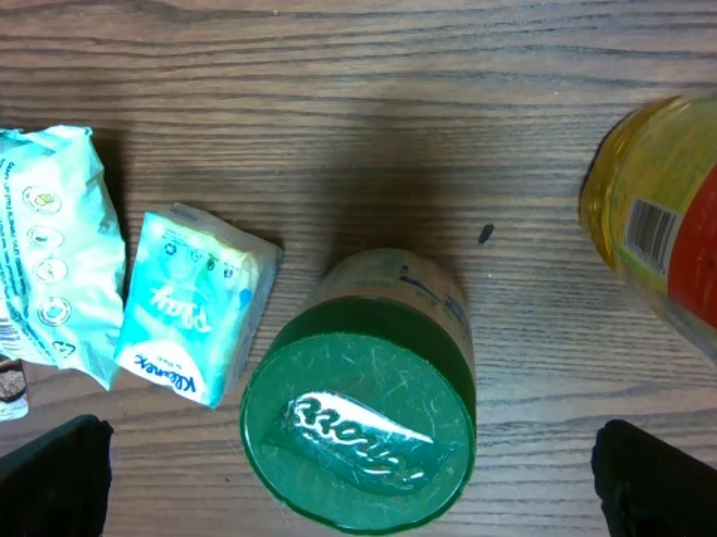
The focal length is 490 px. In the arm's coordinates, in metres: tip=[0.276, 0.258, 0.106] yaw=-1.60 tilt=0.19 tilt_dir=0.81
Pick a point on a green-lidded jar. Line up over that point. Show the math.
Green-lidded jar: pixel (359, 431)
Going straight down, the gripper lands at: (379, 372)
Gap right in the picture ≈ -0.004 m
Gap up in the picture ≈ -0.018 m
Picture right, in the arm's axes = (cos(yaw), sin(yaw)) = (cos(-1.60), sin(-1.60)) = (-0.029, -1.000)
Picture up, in the arm's axes = (-sin(yaw), cos(yaw)) = (1.000, -0.029)
Move = gap right · picture right + gap up · picture up = -0.004 · (-0.029, -1.000) + (-0.018) · (1.000, -0.029) = (-0.018, 0.005) m
Target = tip + move = (0.276, 0.258) + (-0.018, 0.005) = (0.258, 0.263) m
Distance to move = √((-0.018)² + 0.005²) = 0.019 m
Lined up to begin with (within 0.02 m)? 0.019 < 0.02, so yes
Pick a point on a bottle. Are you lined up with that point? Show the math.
Bottle: pixel (714, 193)
Going straight down, the gripper lands at: (379, 372)
Gap right in the picture ≈ 0.071 m
Gap up in the picture ≈ 0.047 m
Picture right, in the arm's axes = (cos(yaw), sin(yaw)) = (cos(-1.60), sin(-1.60)) = (-0.029, -1.000)
Picture up, in the arm's axes = (-sin(yaw), cos(yaw)) = (1.000, -0.029)
Move = gap right · picture right + gap up · picture up = 0.071 · (-0.029, -1.000) + 0.047 · (1.000, -0.029) = (0.045, -0.072) m
Target = tip + move = (0.276, 0.258) + (0.045, -0.072) = (0.321, 0.186) m
Distance to move = √(0.045² + (-0.072)²) = 0.085 m
Lined up (within 0.02 m)? 0.085 ≥ 0.02, so no
